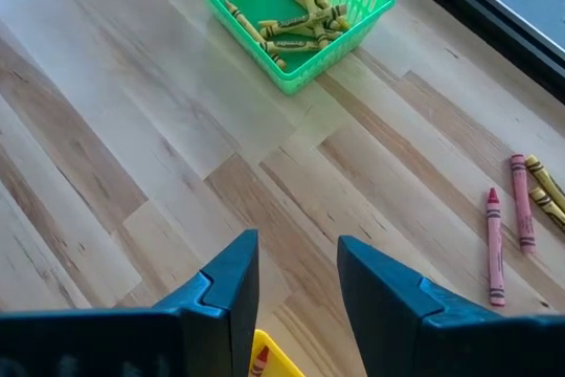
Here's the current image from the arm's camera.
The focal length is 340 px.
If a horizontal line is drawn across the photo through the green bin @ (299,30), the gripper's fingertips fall below it.
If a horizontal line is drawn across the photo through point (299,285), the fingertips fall above it.
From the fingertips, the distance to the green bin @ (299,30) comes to 10.1 inches.
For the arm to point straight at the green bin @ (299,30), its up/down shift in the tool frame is 3.2 inches up.
